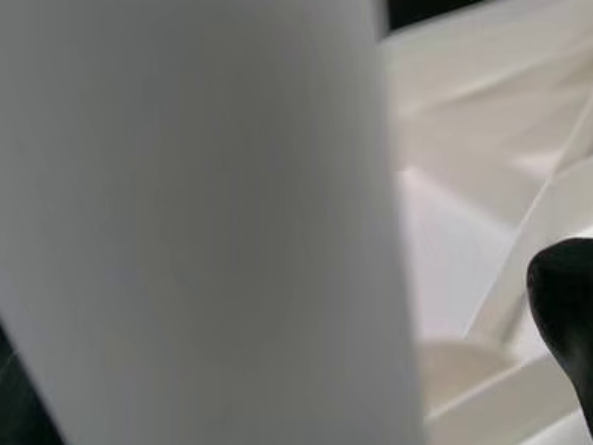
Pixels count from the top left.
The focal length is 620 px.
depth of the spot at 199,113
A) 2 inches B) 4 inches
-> A
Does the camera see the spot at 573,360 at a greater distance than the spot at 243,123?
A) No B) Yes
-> B
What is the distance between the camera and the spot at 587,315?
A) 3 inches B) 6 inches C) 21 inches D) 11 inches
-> A
